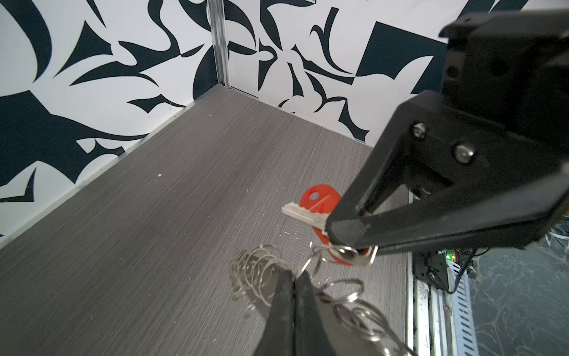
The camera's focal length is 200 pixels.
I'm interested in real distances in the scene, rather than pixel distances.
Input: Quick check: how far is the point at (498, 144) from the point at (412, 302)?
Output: ~0.439 m
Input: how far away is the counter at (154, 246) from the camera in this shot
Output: ~0.382 m
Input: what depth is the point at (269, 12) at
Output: ~0.582 m
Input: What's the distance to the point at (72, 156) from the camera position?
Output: ~0.424 m
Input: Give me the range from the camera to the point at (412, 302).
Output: ~0.394 m
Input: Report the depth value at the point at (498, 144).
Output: ~0.074 m
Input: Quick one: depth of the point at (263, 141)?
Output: ~0.600 m
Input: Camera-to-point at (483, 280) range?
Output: ~0.435 m
